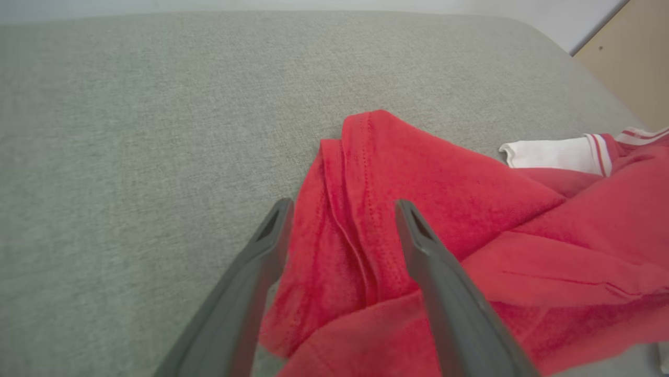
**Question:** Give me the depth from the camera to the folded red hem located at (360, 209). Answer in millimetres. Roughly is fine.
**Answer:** 129

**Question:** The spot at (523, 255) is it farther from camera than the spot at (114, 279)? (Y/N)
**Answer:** Y

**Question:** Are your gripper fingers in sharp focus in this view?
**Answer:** No, the gripper fingers look blurry.

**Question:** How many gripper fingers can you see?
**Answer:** I can see two gripper fingers.

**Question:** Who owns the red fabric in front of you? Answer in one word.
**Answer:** Unknown

